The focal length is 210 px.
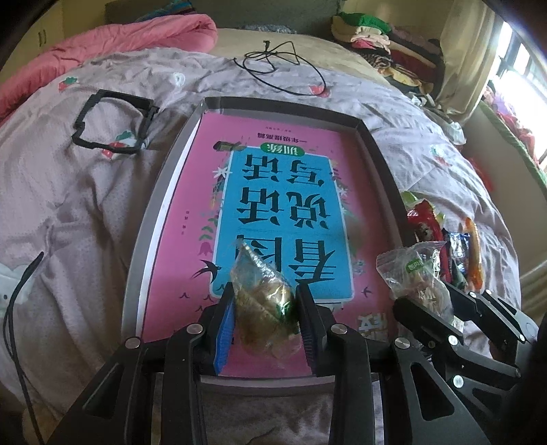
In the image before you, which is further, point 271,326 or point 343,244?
point 343,244

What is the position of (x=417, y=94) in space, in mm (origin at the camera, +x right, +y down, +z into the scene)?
(1107, -1038, 1013)

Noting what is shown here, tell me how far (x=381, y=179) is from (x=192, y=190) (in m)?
0.202

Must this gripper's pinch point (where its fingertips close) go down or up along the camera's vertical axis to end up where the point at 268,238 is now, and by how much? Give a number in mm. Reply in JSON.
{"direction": "up", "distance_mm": 32}

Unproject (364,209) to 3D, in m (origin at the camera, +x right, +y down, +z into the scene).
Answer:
(0.099, -0.026, 0.203)

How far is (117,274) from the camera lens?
144 mm

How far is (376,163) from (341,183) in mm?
60

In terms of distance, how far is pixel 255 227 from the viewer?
17.6cm

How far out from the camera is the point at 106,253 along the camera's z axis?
15.1 centimetres

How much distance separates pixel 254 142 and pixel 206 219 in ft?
0.376

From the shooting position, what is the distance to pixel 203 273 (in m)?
0.151

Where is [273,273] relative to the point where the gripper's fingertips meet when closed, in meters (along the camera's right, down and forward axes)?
(0.003, -0.014, -0.018)

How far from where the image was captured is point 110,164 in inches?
7.56

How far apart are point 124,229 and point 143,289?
0.063 m

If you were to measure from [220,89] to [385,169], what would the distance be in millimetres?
308

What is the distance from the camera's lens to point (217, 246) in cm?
16.4

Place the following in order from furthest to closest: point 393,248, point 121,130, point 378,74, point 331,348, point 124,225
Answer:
1. point 378,74
2. point 121,130
3. point 393,248
4. point 124,225
5. point 331,348

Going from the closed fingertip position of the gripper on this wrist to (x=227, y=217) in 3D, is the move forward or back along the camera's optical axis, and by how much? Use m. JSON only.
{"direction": "forward", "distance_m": 0.047}

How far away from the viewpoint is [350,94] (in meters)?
0.373

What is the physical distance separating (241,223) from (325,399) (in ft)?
0.538

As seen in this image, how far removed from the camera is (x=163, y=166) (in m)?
0.162

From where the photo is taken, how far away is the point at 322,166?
0.224 m

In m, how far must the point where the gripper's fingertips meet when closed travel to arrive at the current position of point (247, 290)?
0.027

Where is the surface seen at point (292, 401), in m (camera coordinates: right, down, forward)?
(0.018, 0.127, 0.123)

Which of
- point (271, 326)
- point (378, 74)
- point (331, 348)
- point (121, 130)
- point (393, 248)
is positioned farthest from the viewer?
point (378, 74)

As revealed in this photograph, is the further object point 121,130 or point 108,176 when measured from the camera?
point 121,130
